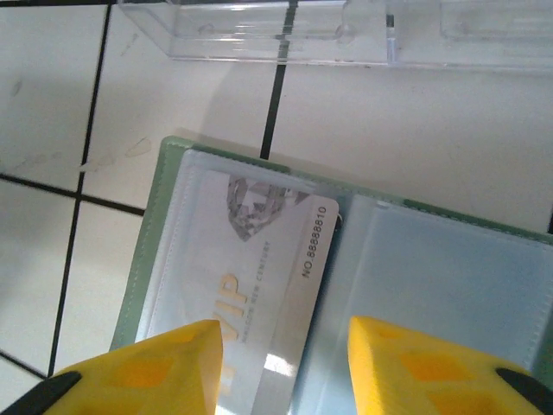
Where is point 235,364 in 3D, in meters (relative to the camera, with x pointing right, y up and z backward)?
(-0.016, -0.060, -0.132)

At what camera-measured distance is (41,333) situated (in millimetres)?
183

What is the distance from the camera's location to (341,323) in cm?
12.1

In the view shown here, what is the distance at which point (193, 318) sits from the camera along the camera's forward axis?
5.41 inches

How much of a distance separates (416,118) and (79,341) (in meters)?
0.186

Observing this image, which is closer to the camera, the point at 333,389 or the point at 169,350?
the point at 169,350

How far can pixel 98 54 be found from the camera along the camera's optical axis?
0.172 metres

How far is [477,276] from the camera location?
4.30 inches

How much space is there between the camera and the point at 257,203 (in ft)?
0.442

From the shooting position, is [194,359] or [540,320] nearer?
[194,359]

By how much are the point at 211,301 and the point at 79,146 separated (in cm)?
11.1

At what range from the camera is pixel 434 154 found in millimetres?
115

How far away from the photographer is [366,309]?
12.1 centimetres

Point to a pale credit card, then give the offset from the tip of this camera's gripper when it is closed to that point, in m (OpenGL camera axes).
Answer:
[260, 269], offset (-0.008, 0.012, -0.036)

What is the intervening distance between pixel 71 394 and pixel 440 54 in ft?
0.448

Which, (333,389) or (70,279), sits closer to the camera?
(333,389)

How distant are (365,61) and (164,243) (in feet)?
0.369

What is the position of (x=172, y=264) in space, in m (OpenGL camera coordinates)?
(-0.043, -0.022, -0.142)
